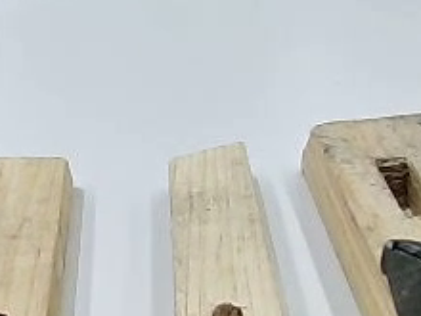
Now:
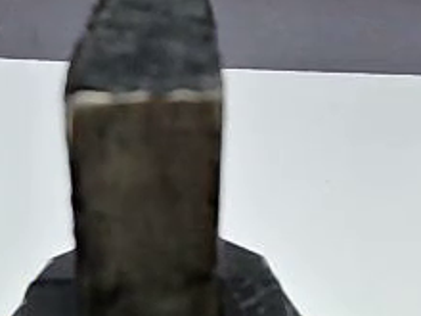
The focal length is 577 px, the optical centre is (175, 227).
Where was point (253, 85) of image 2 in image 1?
out of view
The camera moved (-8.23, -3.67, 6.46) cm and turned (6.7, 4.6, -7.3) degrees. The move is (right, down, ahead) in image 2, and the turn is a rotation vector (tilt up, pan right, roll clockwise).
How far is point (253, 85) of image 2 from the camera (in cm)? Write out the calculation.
Match in image 1: out of view, so can't triangulate
Depth ≈ 40.2 cm
